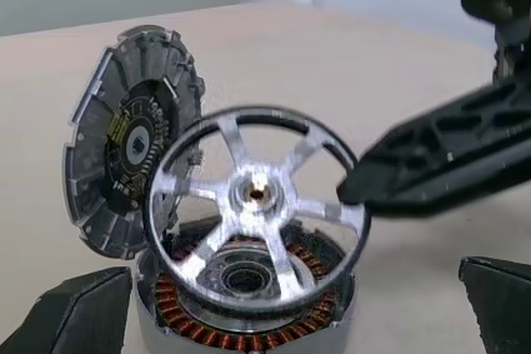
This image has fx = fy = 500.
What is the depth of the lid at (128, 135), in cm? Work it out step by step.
Physical size ≈ 7.2 cm
Endpoints: (85, 241), (172, 31)
Apparent size = √((172 - 85)² + (241 - 31)²) = 227 px
Depth = focal length · physical size / apparent size = 500 · 7.2 / 227 = 15.9 cm
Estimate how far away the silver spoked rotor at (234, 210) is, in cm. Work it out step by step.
Physical size ≈ 7.2 cm
Endpoints: (145, 210), (365, 210)
Apparent size = 365 - 145 = 220 px
Depth = focal length · physical size / apparent size = 500 · 7.2 / 220 = 16.4 cm
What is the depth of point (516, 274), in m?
0.086
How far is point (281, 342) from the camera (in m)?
0.163
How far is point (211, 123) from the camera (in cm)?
16.7
